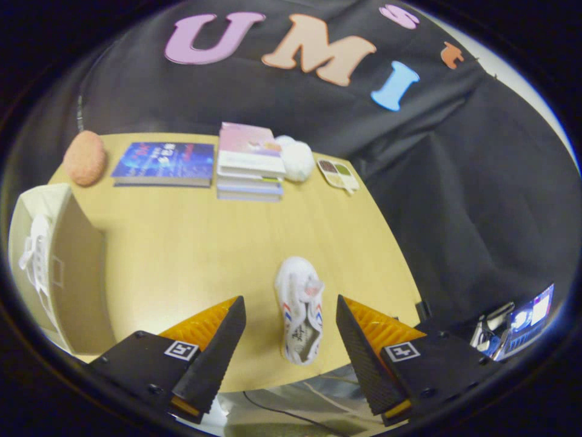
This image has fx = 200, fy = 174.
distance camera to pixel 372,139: 80cm
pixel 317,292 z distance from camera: 28cm
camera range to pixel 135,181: 35cm
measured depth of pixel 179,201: 40cm
